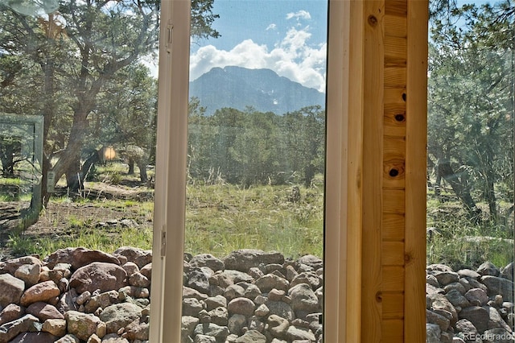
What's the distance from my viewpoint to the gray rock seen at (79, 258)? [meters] 2.58
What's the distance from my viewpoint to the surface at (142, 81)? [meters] 2.65
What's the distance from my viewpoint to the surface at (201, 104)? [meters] 2.68
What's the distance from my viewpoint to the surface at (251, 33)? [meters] 2.76
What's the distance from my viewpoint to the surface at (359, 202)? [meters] 2.62
